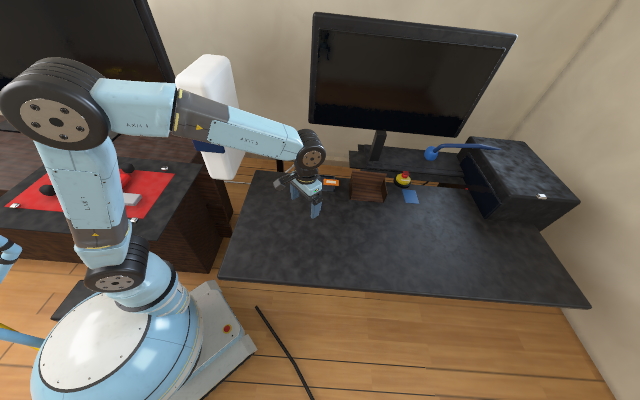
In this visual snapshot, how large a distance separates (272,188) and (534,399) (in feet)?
6.493

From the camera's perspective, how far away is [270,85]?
2066 millimetres

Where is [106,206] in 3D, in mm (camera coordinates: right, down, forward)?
(-456, 14, 488)

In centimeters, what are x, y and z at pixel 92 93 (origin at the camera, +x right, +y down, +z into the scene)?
(-35.2, -16.5, 35.4)

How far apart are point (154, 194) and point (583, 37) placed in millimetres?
3055

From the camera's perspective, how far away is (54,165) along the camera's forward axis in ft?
1.306

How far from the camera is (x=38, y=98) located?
1.049 feet

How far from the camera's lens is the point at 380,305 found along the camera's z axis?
163.5 centimetres

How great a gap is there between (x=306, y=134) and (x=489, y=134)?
2.516m

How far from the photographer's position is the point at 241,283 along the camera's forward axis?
1661mm

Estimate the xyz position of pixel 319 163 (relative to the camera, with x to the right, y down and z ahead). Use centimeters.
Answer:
(-0.1, -9.6, 59.8)

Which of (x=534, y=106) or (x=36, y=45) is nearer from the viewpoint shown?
(x=36, y=45)

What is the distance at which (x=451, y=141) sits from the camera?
239.6cm

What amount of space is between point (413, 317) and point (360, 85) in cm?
153.7

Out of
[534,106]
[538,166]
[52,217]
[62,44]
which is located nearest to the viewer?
[52,217]

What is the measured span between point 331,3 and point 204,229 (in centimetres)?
181.4

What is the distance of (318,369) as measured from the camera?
4.465 ft

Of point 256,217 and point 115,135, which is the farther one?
point 115,135

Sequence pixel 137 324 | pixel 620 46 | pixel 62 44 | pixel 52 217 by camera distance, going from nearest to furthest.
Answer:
pixel 137 324, pixel 52 217, pixel 62 44, pixel 620 46

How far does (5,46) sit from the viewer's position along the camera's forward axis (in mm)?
1094

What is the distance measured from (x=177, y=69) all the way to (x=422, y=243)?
239.0cm

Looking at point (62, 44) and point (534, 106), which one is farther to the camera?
point (534, 106)

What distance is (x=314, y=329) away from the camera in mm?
1500
